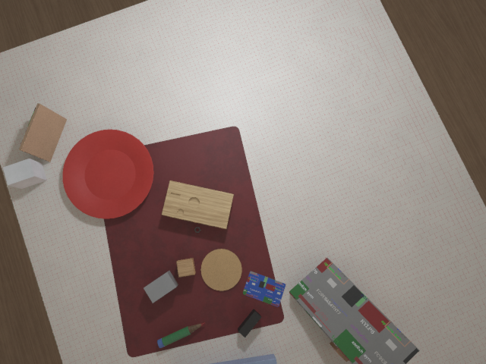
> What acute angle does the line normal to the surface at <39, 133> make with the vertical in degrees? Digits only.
71
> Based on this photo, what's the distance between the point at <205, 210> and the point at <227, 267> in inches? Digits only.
5.5
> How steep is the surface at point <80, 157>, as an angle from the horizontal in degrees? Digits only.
21
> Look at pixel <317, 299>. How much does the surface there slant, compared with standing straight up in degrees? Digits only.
71
